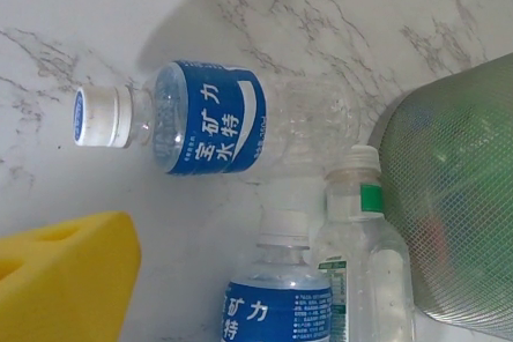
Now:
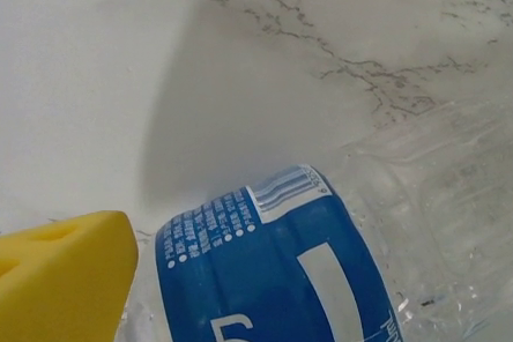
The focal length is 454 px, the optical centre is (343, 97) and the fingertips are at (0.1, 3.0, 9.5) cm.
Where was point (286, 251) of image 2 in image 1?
[234, 78]
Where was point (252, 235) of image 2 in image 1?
[221, 70]
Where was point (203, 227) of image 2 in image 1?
[198, 62]
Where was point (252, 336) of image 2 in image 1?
[216, 94]
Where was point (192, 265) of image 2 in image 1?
[195, 68]
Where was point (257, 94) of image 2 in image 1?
[210, 43]
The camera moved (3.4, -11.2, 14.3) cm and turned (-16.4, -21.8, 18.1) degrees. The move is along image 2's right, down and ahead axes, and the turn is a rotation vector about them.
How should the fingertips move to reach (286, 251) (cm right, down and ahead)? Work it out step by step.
In image 1: (234, 78)
Lens distortion: small
Without the rotation = (234, 78) rotated by (16.4, 21.8, -18.1) degrees = (385, -46)
Shift in y = -46 − 251 = -297 px
Pixels from centre = -46 − 97 = -143 px
Depth = (focal length × move down − pixels from centre × move ahead) / shift = (454 × (-11.2) − (-143) × 14.3) / (-297) = (-5084.8 − (-2044.9)) / (-297) = -3039.9 / (-297) = 10.2 cm
Right of the camera = (x − centre x) × depth / focal length = (286 − 343) × 10.2 / 454 = -1.3 cm
Down from the camera = (y − centre y) × depth / focal length = (251 − 97) × 10.2 / 454 = 3.5 cm
From the fingertips = (right, down, depth) − fingertips = (-1.3, 3.5, 10.2) − (0.1, 3.0, 9.5) = (-1.4, 0.5, 0.7) cm
Between the fingers? yes
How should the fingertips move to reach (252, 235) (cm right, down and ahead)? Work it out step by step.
In image 1: (221, 70)
Lens distortion: small
Without the rotation = (221, 70) rotated by (16.4, 21.8, -18.1) degrees = (370, -49)
Shift in y = -49 − 235 = -284 px
Pixels from centre = -49 − 97 = -146 px
Depth = (focal length × move down − pixels from centre × move ahead) / shift = (454 × (-11.2) − (-146) × 14.3) / (-284) = (-5084.8 − (-2087.8)) / (-284) = -2997 / (-284) = 10.6 cm
Right of the camera = (x − centre x) × depth / focal length = (252 − 343) × 10.6 / 454 = -2.1 cm
Down from the camera = (y − centre y) × depth / focal length = (235 − 97) × 10.6 / 454 = 3.2 cm
From the fingertips = (right, down, depth) − fingertips = (-2.1, 3.2, 10.6) − (0.1, 3.0, 9.5) = (-2.2, 0.2, 1.1) cm
Between the fingers? maybe
